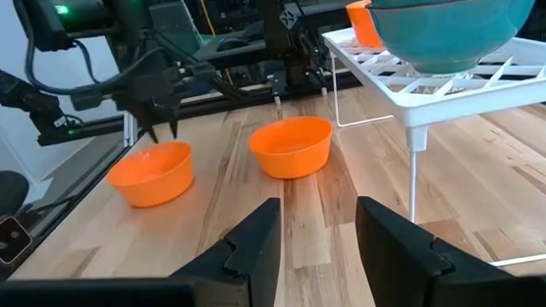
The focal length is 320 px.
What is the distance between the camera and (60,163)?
8.971 feet

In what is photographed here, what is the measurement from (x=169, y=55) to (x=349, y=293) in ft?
1.124

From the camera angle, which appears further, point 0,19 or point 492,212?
point 0,19

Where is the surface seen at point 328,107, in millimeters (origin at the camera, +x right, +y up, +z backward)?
(113, 94, -641)

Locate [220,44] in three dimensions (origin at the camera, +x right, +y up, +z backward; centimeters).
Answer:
(-19.8, 41.5, -122.6)

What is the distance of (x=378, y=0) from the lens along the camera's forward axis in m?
0.218

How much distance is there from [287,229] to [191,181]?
0.189 meters

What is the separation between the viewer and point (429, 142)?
0.437 m

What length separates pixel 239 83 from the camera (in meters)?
0.907

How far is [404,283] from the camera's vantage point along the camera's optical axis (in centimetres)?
6.8

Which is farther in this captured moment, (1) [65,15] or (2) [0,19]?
(2) [0,19]

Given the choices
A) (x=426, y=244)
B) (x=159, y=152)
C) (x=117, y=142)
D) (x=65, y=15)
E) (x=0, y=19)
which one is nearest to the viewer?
(x=426, y=244)

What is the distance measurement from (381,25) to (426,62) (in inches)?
1.67

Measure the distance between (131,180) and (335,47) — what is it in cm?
35.7

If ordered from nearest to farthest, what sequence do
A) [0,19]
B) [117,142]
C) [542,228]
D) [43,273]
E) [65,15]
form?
[542,228], [65,15], [43,273], [117,142], [0,19]

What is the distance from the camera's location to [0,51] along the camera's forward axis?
225.9 centimetres

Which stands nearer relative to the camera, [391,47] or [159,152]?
[391,47]

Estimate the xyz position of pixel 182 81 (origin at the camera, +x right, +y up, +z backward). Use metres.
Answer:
(-0.116, 0.092, -0.417)

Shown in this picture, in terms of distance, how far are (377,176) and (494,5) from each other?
0.800 ft

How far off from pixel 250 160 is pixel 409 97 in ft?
1.125

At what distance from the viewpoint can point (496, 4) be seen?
18.0 cm

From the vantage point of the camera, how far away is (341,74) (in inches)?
29.91

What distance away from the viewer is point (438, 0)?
187mm
